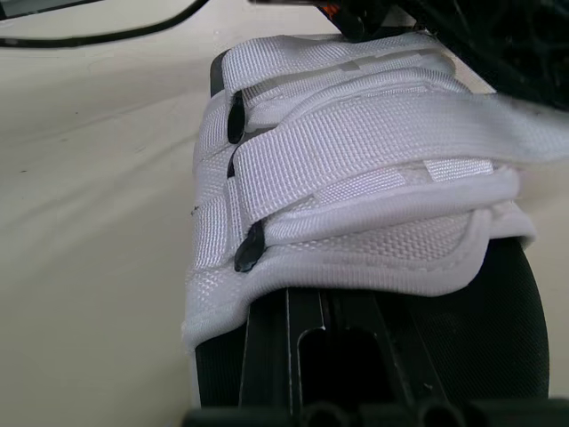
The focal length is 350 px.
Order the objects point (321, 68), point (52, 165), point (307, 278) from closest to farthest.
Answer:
point (307, 278) → point (321, 68) → point (52, 165)

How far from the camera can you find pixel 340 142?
0.243 feet

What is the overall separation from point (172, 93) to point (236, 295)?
178 mm

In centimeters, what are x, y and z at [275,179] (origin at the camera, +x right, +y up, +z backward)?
(-0.3, 0.8, -7.3)

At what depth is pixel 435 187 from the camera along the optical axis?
0.225 feet

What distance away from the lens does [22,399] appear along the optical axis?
0.328 feet

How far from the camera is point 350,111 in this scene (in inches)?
3.12

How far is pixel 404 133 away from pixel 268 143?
30mm

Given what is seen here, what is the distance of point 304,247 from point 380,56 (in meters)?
0.060

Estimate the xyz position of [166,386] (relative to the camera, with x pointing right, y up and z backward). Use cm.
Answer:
(-3.5, -4.9, -9.9)

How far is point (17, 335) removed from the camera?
4.39 inches

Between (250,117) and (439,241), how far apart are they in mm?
56

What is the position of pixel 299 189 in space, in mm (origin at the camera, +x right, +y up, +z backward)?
(2, 5, -71)

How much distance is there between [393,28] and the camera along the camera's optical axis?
99 mm

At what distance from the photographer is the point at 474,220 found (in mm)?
71

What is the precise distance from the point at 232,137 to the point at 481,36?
0.064m

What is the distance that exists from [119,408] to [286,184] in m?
0.081

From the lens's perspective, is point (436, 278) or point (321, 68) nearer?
point (436, 278)

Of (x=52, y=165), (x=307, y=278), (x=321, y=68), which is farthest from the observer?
(x=52, y=165)

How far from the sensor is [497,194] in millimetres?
73

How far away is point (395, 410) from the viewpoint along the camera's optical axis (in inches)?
2.20

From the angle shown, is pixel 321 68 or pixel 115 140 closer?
pixel 321 68
